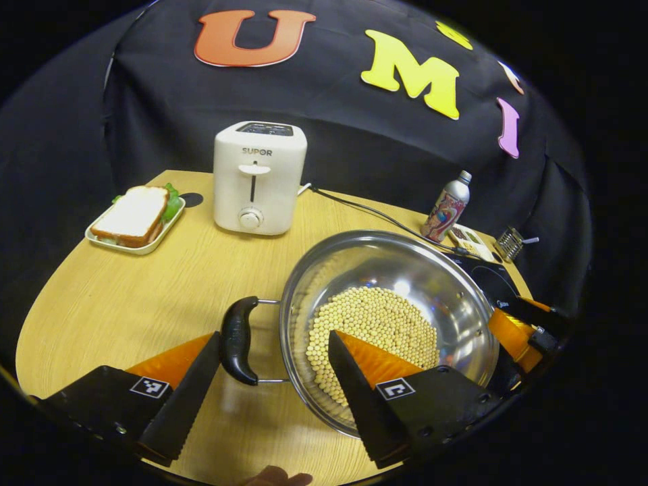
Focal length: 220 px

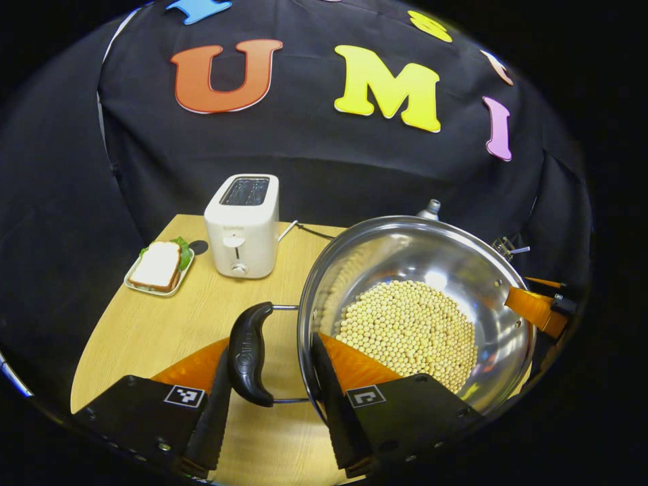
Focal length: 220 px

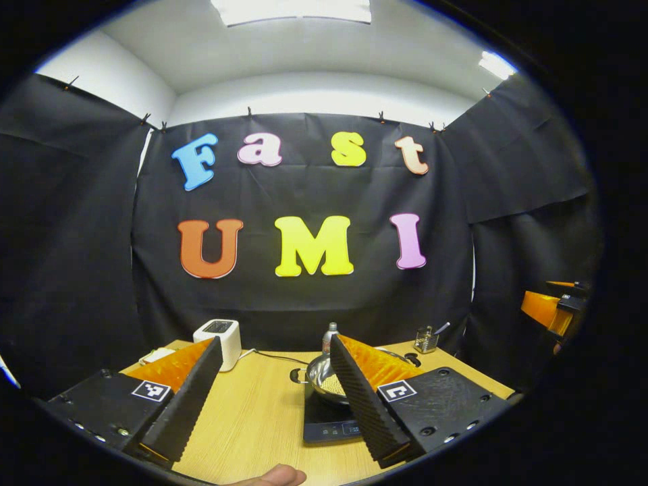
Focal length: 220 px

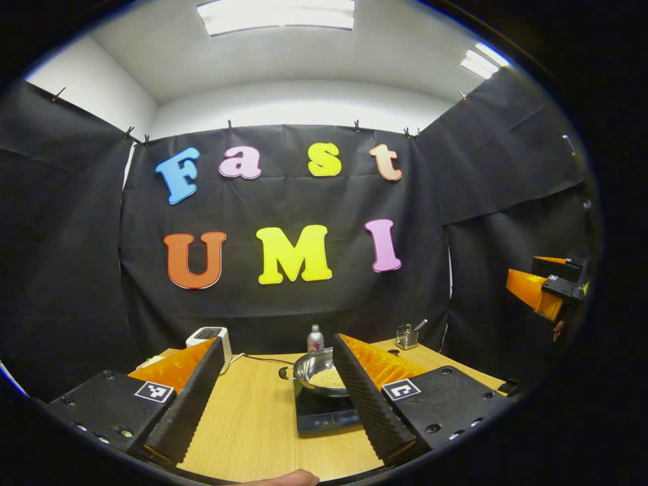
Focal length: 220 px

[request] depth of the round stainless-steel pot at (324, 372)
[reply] around 50.1 cm
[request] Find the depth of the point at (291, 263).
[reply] around 99.1 cm
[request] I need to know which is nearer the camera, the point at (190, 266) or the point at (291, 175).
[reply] the point at (190, 266)
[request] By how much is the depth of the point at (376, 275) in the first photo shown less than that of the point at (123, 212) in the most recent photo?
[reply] 52.1 cm
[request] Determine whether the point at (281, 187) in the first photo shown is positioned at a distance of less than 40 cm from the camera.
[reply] yep
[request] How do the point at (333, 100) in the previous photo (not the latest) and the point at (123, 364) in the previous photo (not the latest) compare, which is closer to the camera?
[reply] the point at (123, 364) in the previous photo (not the latest)
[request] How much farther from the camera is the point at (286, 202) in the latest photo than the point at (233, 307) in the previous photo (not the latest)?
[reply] 20.4 cm
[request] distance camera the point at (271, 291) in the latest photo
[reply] around 94.1 cm
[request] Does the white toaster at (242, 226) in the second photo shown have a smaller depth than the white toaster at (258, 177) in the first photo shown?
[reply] nope
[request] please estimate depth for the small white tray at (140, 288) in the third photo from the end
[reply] around 30.4 cm
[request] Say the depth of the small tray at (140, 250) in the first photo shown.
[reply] around 19.8 cm
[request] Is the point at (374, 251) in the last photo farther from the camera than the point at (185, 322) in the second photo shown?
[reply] yep
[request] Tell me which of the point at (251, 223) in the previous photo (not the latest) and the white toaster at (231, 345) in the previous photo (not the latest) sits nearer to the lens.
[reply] the white toaster at (231, 345) in the previous photo (not the latest)
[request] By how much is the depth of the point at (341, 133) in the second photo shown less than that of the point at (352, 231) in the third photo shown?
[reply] 45.6 cm
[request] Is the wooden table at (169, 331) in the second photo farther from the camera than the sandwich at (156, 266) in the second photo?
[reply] nope
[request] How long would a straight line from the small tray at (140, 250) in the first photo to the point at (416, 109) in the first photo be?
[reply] around 73.7 cm
